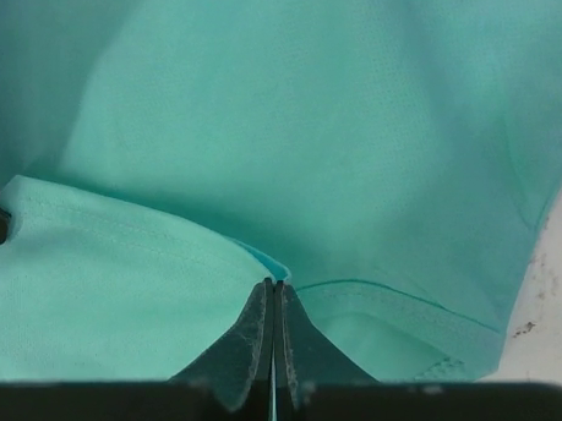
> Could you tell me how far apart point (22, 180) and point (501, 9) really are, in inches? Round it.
7
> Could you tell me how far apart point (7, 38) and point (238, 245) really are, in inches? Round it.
5
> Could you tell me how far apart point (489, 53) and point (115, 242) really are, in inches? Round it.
6
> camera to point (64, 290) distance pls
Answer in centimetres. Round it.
19
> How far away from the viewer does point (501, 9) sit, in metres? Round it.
0.17
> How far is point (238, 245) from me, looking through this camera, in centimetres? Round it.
18
